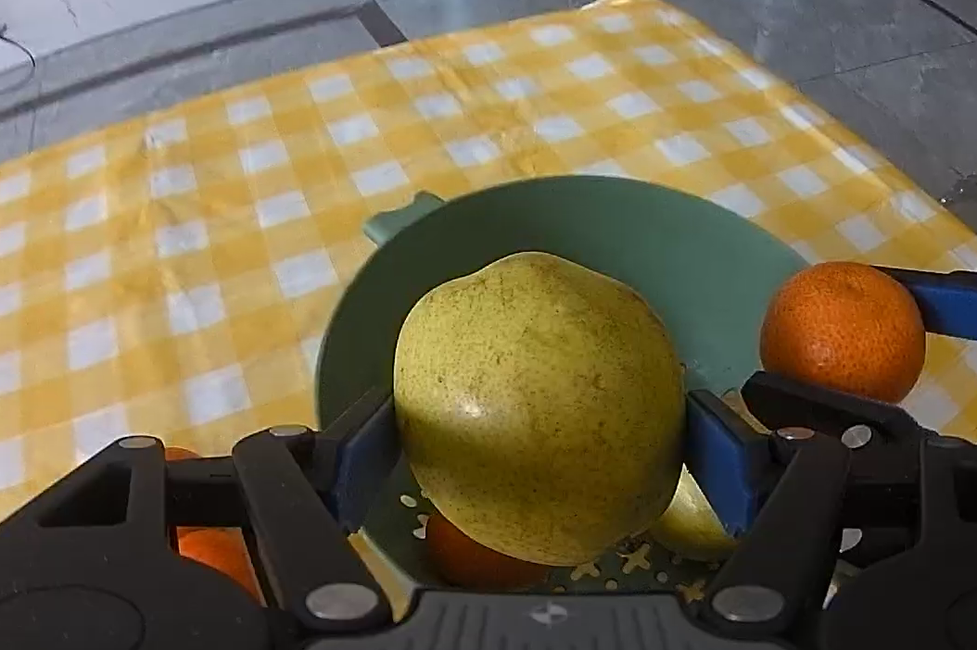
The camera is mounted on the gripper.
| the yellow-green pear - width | 57 millimetres |
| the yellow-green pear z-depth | 118 millimetres |
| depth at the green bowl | 305 millimetres |
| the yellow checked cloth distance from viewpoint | 370 millimetres |
